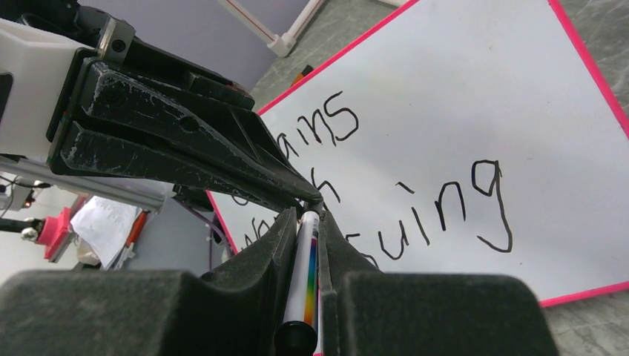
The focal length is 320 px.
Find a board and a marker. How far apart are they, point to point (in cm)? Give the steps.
Board: at (451, 130), depth ≈ 29.4 cm
Marker: at (295, 334), depth ≈ 7.3 cm
Gap in the image plane ≈ 14.8 cm
Depth gap = 29.4 - 7.3 = 22.1 cm
Distance = sqrt(gap in the image plane^2 + depth gap^2) = sqrt(14.8^2 + 22.1^2) = 26.6 cm
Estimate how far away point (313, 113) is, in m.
0.35
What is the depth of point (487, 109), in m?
0.28
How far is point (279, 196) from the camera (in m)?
0.18
